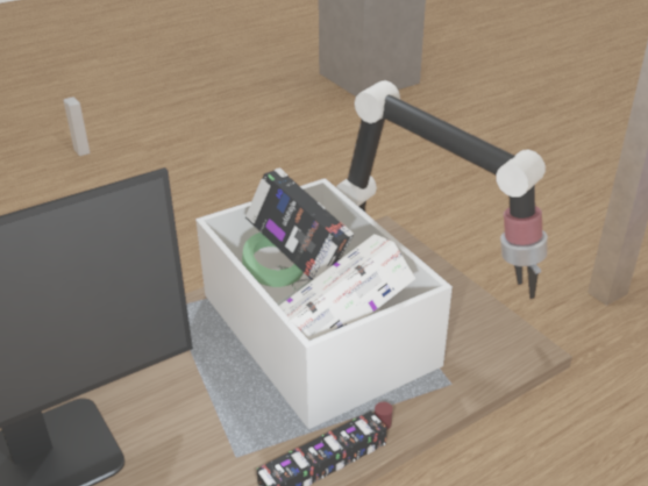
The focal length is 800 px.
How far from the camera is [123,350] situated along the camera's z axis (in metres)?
1.159

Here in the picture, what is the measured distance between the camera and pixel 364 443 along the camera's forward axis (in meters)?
1.167

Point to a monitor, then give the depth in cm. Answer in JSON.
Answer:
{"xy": [18, 343], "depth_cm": 105.5}

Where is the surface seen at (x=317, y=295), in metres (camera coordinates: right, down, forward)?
(-0.010, 0.079, 1.194)

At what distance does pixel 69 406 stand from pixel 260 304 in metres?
0.338

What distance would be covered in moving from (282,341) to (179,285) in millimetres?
176

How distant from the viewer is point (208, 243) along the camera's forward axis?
1373 millimetres

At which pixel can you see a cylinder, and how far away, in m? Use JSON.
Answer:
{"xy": [384, 413], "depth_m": 1.206}

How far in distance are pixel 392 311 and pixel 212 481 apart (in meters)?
0.358

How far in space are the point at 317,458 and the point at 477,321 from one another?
44.1 cm

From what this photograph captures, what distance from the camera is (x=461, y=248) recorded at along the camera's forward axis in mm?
2941

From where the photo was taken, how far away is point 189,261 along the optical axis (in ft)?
9.477

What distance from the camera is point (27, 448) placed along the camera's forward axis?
3.820ft

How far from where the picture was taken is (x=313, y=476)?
3.726ft

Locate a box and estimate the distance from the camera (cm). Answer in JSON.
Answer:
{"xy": [320, 457], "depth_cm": 113.6}

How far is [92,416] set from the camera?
1.240 meters

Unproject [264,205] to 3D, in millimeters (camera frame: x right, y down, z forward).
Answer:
(-100, -63, 1354)
